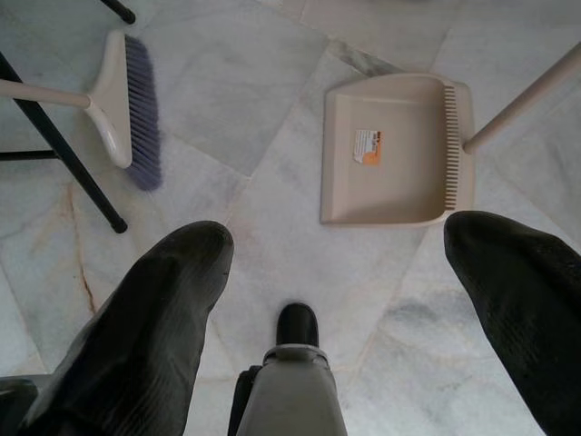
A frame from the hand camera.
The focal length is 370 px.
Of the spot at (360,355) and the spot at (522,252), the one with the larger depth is the spot at (360,355).
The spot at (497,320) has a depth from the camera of 7.8 centimetres.
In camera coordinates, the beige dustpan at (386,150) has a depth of 65.5 centimetres.
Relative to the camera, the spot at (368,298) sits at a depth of 64.2 centimetres.
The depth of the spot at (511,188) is 65.0 centimetres.
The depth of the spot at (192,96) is 70.8 centimetres.
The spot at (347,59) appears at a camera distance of 69.3 centimetres.
